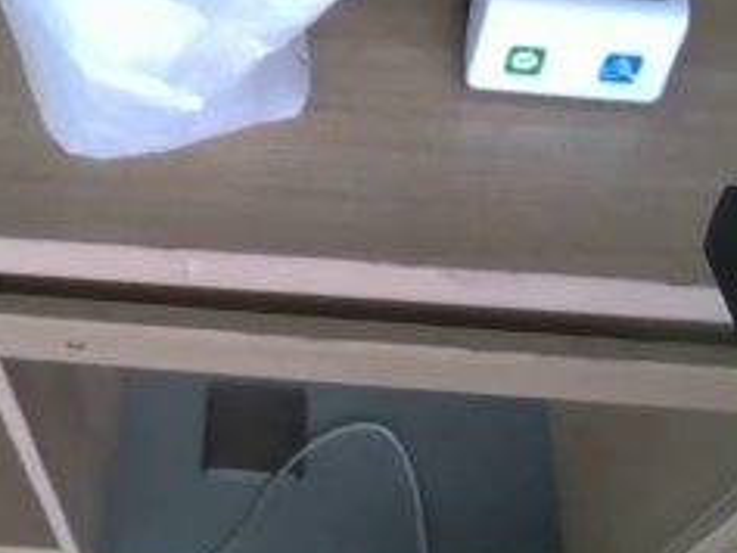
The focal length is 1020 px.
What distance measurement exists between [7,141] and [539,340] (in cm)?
30.0

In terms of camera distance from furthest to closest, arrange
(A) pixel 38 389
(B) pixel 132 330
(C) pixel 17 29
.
(A) pixel 38 389 > (B) pixel 132 330 > (C) pixel 17 29

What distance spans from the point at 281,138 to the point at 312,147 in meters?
0.016

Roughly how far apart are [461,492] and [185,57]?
872 millimetres

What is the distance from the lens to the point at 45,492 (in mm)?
816

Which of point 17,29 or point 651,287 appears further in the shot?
point 651,287

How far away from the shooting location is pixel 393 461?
1183 millimetres

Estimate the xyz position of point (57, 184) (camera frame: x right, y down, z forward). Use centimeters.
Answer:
(-14.5, -4.2, 46.3)

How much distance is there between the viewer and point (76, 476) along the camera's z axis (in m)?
0.905

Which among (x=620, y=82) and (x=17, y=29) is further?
(x=620, y=82)

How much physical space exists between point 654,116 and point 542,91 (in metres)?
0.058

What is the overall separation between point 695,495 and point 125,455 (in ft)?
2.001

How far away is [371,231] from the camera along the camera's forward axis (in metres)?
0.471

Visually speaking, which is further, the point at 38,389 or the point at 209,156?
the point at 38,389

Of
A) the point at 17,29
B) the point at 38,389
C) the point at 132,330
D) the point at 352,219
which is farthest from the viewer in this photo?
the point at 38,389

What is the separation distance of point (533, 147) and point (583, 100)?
4.3cm

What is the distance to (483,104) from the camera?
1.722 feet

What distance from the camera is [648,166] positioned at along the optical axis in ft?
1.691

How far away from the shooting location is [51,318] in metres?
0.543

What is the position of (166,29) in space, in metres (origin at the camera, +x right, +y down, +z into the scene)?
(-0.075, -0.091, 0.372)

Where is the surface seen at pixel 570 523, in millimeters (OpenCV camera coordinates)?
(206, 261, 1119)

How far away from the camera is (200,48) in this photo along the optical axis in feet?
1.243

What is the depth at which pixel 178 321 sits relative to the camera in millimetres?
554
